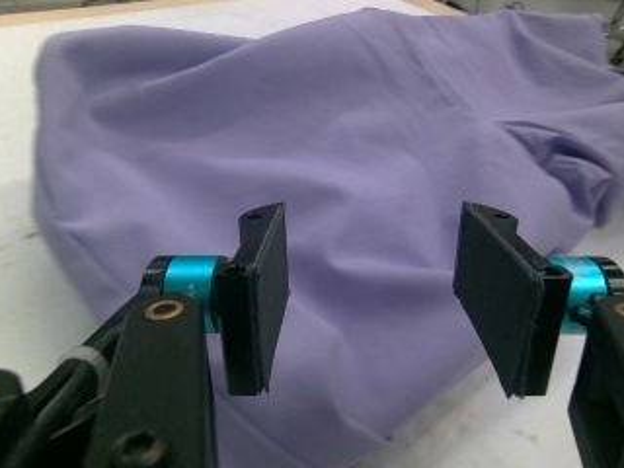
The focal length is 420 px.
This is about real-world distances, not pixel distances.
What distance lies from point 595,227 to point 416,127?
11.0cm

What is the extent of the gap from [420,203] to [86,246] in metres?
0.12

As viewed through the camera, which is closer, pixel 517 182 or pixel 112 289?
pixel 112 289

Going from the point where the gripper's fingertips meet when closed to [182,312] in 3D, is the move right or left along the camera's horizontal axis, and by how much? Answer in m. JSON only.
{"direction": "left", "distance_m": 0.036}

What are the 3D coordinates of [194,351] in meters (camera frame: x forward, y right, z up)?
(0.059, -0.016, -0.016)

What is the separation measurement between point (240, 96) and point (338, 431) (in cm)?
13.8

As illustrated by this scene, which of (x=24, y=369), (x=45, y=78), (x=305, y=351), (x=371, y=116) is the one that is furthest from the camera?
(x=371, y=116)

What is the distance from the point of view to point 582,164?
0.19 m

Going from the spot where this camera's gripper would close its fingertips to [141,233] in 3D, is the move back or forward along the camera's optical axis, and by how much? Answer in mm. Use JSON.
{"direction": "forward", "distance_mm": 25}

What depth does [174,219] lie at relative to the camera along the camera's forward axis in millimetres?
150

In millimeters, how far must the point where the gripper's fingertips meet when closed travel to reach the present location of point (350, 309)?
30

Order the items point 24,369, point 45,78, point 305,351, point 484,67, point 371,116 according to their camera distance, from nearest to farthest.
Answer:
point 305,351, point 24,369, point 45,78, point 371,116, point 484,67

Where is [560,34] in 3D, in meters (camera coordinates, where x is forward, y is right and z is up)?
(0.276, 0.169, 0.136)

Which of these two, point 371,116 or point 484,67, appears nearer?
point 371,116

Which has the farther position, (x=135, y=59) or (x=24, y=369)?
(x=135, y=59)

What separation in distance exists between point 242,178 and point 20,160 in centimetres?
11.3

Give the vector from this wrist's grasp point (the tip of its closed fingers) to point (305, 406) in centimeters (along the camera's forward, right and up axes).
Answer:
(-0.9, -1.8, -3.5)

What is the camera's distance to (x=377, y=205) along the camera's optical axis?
0.544ft

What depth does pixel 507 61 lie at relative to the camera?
25.4 centimetres

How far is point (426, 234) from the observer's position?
0.17m

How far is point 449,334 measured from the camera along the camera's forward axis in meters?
0.13

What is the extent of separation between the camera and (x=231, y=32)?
1.112ft

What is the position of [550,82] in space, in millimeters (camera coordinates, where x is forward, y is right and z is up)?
(251, 147, 93)

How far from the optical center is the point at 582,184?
19.2 centimetres

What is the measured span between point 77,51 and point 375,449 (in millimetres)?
181

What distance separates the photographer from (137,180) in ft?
0.53

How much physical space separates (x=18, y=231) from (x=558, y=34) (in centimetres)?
32.9
